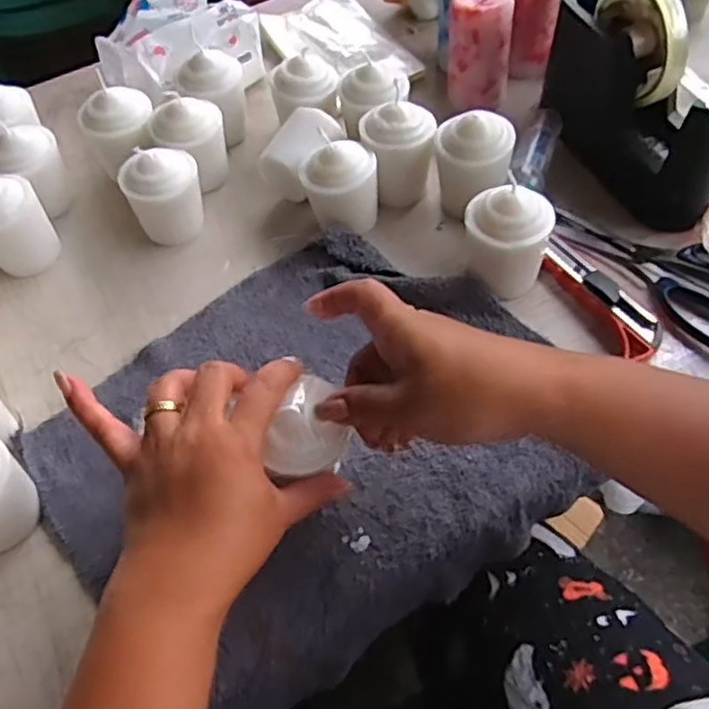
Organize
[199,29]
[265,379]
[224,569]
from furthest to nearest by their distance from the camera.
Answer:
[199,29]
[265,379]
[224,569]

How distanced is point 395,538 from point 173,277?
269 millimetres

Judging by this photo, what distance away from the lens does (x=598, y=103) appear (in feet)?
1.739

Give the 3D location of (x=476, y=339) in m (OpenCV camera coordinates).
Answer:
(0.057, -0.007, 0.324)

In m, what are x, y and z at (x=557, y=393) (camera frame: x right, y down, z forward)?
(0.090, 0.017, 0.307)

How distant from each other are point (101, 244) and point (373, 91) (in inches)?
9.83

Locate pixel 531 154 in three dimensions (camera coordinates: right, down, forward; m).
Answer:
(0.139, -0.157, 0.544)

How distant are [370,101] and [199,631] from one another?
40.9cm

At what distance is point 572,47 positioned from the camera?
53.9 centimetres

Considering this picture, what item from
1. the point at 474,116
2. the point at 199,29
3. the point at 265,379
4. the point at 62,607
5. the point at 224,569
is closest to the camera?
the point at 224,569

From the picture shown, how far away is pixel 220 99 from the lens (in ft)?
1.868

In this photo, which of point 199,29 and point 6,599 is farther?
point 199,29

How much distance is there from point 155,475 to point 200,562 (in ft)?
0.160

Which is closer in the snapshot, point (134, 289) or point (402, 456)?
point (402, 456)

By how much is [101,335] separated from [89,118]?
17.9cm

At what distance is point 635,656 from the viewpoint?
0.476m

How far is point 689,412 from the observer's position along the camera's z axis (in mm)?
300

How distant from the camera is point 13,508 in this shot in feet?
1.302

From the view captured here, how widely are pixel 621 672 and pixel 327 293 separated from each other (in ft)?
1.083

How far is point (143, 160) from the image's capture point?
512mm

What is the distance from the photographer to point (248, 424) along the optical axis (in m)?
0.340

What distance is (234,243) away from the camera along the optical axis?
1.798 feet

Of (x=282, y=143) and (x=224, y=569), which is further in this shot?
(x=282, y=143)
